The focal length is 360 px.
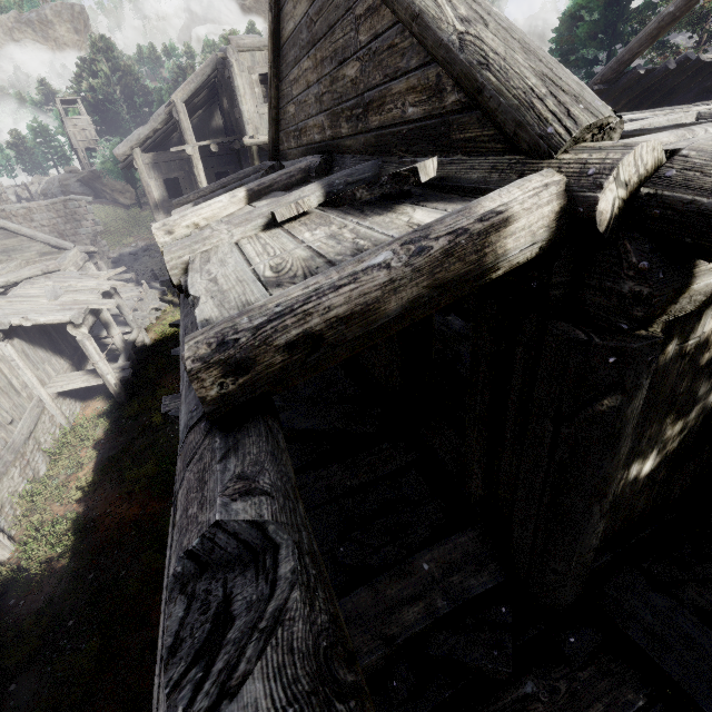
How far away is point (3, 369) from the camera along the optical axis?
11070mm

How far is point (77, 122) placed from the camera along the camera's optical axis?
51344mm

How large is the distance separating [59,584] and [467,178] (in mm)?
10752

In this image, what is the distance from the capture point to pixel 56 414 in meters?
12.7

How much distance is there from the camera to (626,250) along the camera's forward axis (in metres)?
1.79

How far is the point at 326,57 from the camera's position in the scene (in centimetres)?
435

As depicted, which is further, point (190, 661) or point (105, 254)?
point (105, 254)

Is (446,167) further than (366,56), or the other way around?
(366,56)

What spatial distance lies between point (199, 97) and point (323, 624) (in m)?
22.8

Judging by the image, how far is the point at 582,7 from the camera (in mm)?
20875

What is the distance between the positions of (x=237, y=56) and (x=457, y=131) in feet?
46.9

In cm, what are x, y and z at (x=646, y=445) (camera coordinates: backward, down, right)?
(-252, 63, 206)

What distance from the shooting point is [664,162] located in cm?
165

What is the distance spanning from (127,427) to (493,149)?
537 inches

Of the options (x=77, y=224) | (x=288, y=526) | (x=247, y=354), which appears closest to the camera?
(x=288, y=526)

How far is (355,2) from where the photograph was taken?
3393 mm

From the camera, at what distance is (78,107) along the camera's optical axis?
5297 centimetres

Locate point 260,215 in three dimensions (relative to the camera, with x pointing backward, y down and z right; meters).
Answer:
(-3.43, -1.36, -0.92)

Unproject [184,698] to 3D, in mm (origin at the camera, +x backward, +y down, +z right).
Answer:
(-827, 794, -399)

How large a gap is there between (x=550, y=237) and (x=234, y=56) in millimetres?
15563

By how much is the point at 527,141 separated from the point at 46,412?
52.2 ft

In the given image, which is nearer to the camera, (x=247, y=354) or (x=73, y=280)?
(x=247, y=354)

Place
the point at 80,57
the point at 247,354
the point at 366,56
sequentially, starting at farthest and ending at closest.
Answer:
the point at 80,57 > the point at 366,56 > the point at 247,354
